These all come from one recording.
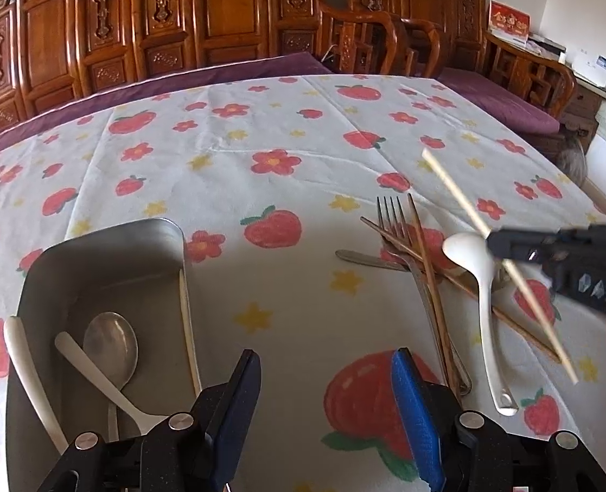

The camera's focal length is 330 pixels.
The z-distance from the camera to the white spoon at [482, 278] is 9in.
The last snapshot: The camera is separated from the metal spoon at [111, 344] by 7in.
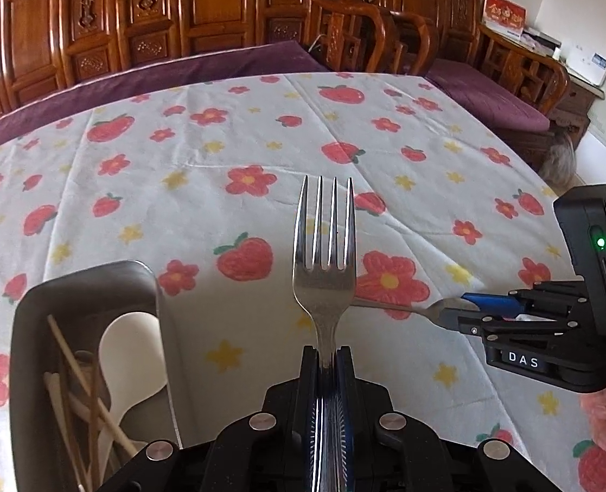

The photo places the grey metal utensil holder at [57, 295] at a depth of 8in.
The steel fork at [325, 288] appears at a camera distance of 6in.
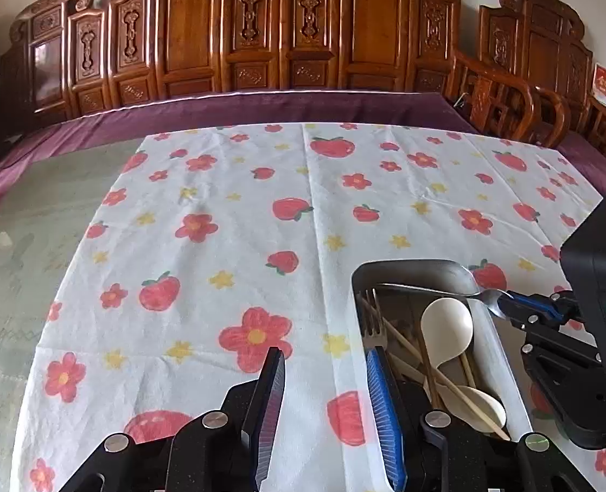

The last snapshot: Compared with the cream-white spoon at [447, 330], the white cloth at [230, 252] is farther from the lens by 4in.
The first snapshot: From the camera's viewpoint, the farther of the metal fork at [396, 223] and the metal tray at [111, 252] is the metal fork.
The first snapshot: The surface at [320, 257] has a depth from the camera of 10in.
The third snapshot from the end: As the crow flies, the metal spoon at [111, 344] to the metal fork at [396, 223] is 10in.
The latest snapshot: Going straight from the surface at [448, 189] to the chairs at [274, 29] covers 38in.
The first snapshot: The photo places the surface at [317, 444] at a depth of 6in.
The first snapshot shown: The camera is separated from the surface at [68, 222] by 11in.
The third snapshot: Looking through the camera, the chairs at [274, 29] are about 42in away.
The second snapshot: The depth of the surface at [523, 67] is 40in.
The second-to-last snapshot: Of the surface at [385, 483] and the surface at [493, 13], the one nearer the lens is the surface at [385, 483].
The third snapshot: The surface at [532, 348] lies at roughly 6in from the camera.
